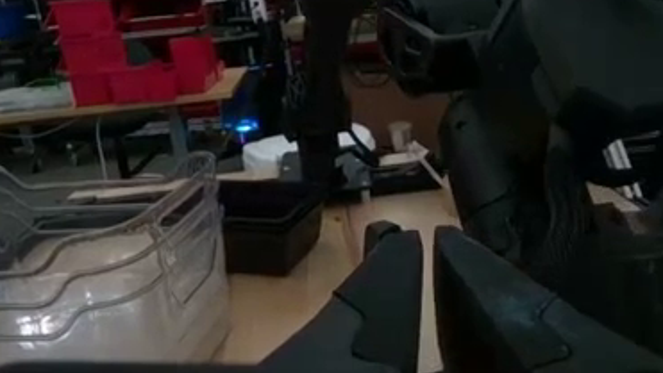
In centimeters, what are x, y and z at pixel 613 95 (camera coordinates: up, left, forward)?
(2.8, -8.6, 16.8)

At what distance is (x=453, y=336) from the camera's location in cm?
8.9

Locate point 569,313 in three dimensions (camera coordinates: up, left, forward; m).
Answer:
(-0.016, -0.029, 0.070)

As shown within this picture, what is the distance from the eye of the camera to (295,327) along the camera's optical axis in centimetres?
48.5

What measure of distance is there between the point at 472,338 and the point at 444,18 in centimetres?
20.0

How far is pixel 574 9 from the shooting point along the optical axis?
0.577 feet

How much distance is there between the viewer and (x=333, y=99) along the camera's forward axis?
26.62 inches

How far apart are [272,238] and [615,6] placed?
0.444 meters

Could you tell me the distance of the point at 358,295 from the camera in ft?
0.248

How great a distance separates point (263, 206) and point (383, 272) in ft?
1.957

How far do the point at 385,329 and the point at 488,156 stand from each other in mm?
182

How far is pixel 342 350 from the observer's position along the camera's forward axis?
62 mm

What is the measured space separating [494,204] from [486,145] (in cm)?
2.6

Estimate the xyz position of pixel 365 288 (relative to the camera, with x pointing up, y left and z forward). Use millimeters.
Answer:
(-14, -5, 78)

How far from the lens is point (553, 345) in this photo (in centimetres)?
6.2

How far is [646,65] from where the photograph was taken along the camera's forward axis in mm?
171

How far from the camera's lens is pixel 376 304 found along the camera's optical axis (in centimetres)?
7.3
